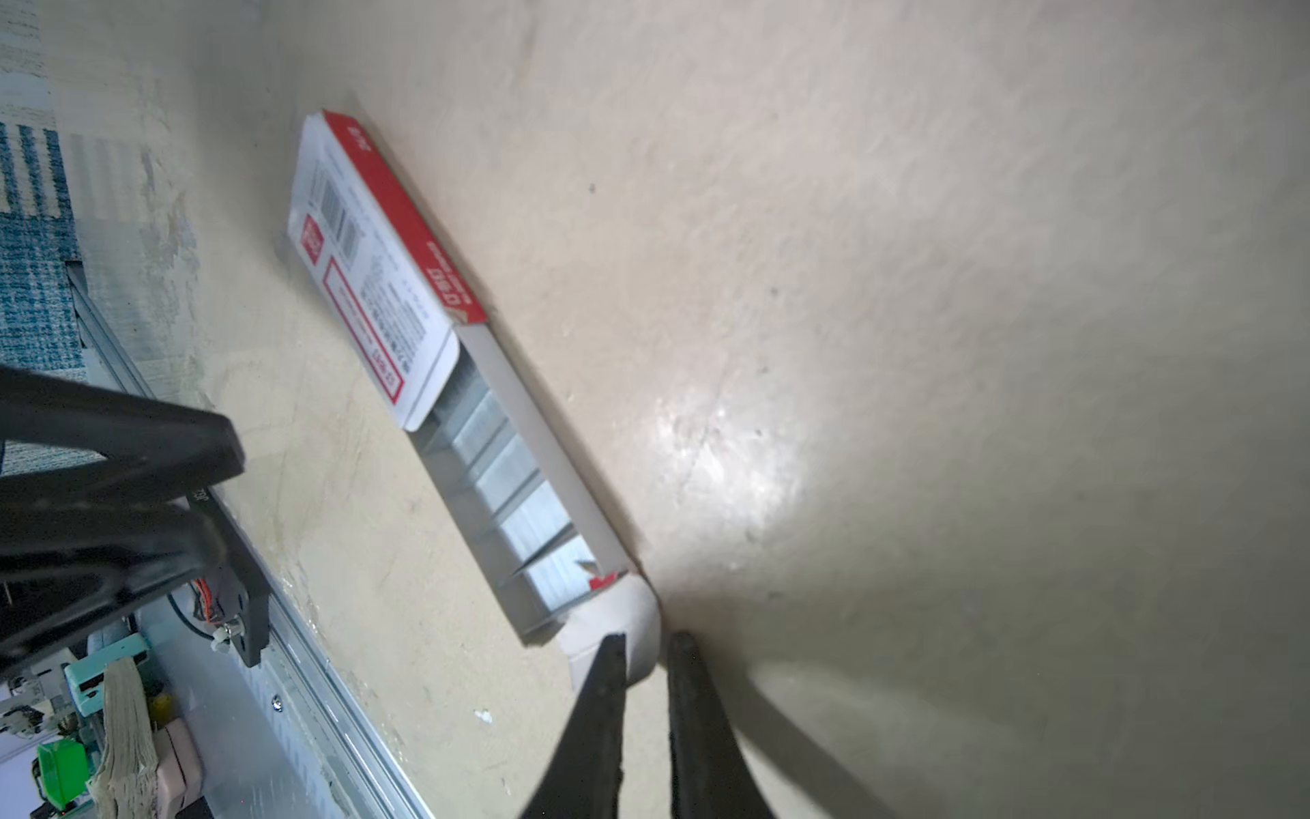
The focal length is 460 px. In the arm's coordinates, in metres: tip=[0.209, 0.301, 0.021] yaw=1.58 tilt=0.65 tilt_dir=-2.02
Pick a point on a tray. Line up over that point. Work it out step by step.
Tray: pixel (551, 454)
Spot straight below the gripper: (649, 660)
Gap right in the picture ≈ -0.027 m
Gap up in the picture ≈ 0.037 m
Picture right, in the arm's axes = (cos(yaw), sin(yaw)) = (cos(1.58), sin(1.58)) = (-0.009, 1.000)
Picture up, in the arm's axes = (-sin(yaw), cos(yaw)) = (-1.000, -0.009)
Move = gap right × picture right + gap up × picture up = -0.027 × (-0.009, 1.000) + 0.037 × (-1.000, -0.009) = (-0.037, -0.027) m
Target = tip + move = (0.209, 0.301) + (-0.037, -0.027) = (0.172, 0.274) m
Distance to move = √((-0.037)² + (-0.027)²) = 0.046 m
Lined up to begin with (within 0.02 m)? 0.046 ≥ 0.02, so no
